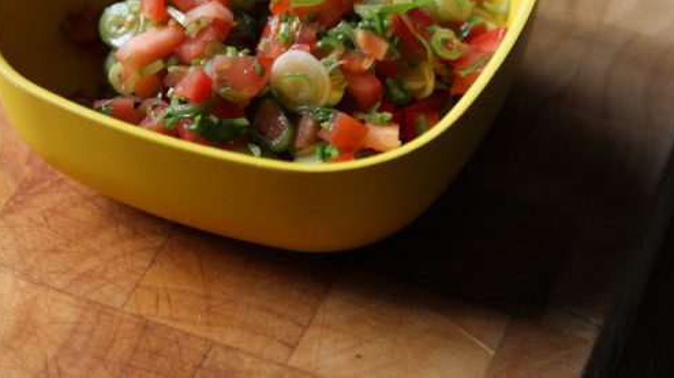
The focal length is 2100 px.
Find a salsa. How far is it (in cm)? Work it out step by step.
Pixel: (294, 34)
Edges: (101, 38), (502, 30)
Size in pixels = sqrt((502 - 101)^2 + (38 - 30)^2) = 401 px
Real size: about 10.1 cm
Depth = focal length * real size / size in pixels = 2100 * 10.1 / 401 = 52.9 cm
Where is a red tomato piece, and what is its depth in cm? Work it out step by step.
Pixel: (149, 47)
Edges: (120, 62), (183, 29)
Size in pixels = sqrt((183 - 120)^2 + (62 - 29)^2) = 71 px
Real size: about 1.8 cm
Depth = focal length * real size / size in pixels = 2100 * 1.8 / 71 = 53.2 cm
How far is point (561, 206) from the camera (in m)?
0.54
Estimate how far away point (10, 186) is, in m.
0.54
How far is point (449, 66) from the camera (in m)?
0.53
